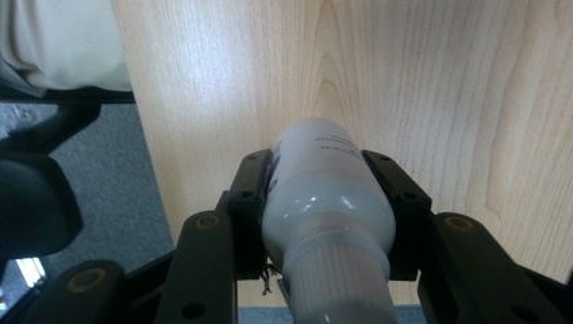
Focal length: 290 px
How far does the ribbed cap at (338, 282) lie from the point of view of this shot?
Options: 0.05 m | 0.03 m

0.05 m

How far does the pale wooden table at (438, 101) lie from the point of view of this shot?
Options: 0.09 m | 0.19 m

0.19 m

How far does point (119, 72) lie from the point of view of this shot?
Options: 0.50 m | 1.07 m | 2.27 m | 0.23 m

0.23 m

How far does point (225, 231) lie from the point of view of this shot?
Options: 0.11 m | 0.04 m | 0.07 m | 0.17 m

0.07 m

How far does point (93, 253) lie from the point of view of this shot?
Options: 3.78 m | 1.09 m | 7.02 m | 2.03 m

1.09 m

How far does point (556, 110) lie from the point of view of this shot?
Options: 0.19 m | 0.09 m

0.19 m

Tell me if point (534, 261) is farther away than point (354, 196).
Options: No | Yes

Yes

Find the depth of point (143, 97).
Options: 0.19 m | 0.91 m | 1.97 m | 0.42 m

0.19 m

